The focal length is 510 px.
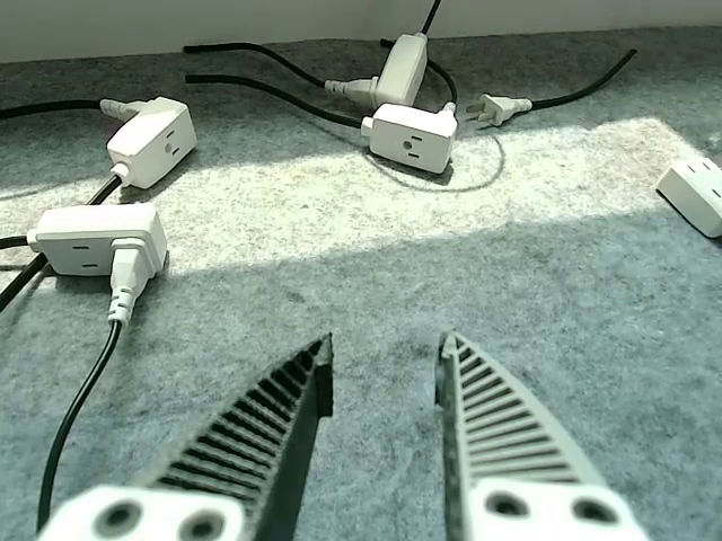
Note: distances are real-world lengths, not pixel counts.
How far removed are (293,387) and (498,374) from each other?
45 millimetres

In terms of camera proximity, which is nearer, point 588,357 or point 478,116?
point 588,357

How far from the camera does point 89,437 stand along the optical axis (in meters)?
0.19

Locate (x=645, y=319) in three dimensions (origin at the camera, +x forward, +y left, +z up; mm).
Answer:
(258, -144, -24)

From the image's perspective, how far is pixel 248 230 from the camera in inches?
10.69

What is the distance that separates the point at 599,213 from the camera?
31.0cm

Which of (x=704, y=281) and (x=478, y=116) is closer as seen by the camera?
(x=704, y=281)

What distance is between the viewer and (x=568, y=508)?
0.07 meters

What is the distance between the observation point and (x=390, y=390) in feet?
0.72

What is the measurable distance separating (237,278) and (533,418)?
0.591ft

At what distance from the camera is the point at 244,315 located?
0.774 feet

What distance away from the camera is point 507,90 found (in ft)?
1.30

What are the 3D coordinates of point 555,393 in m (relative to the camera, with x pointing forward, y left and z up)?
(0.225, -0.086, -0.054)

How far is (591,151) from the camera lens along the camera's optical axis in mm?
352

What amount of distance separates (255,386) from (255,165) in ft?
0.73

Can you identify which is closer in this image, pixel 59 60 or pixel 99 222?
pixel 99 222

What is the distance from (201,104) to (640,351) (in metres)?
0.30
